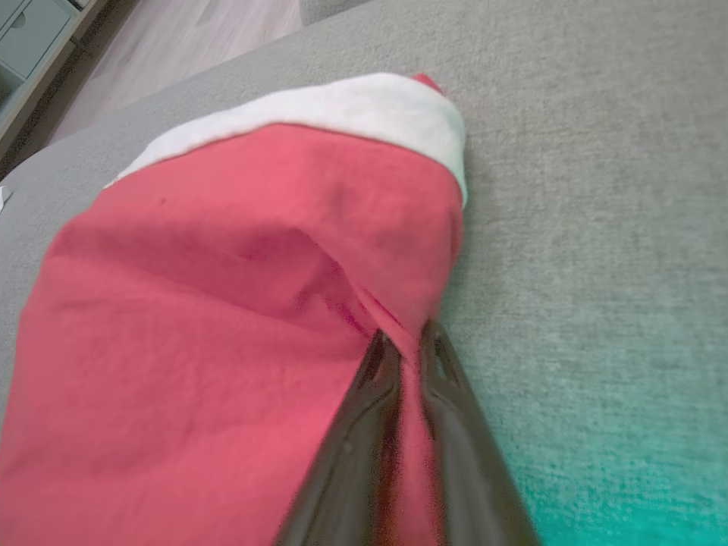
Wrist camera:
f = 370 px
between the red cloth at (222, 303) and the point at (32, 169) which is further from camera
Probably the point at (32, 169).
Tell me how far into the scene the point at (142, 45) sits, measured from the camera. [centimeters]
The depth is 177.7 centimeters.
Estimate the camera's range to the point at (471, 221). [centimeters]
Estimated at 11.3 centimeters.
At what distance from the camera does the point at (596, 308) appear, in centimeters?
Its depth is about 8.6 centimeters.
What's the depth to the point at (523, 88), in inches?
About 5.1 inches from the camera.
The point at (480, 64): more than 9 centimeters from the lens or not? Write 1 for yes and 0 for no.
1
